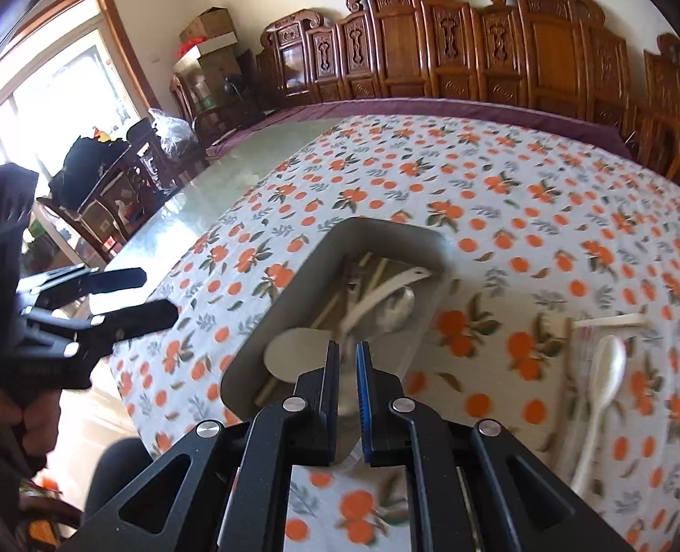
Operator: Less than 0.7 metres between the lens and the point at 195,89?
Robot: no
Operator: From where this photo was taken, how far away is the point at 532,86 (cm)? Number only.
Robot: 71.1
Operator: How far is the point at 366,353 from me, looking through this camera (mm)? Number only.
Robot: 110
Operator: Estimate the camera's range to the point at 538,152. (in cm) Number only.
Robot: 36.7
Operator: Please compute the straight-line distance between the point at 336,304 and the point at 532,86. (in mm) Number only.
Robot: 1194
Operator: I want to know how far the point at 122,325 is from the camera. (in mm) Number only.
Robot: 105
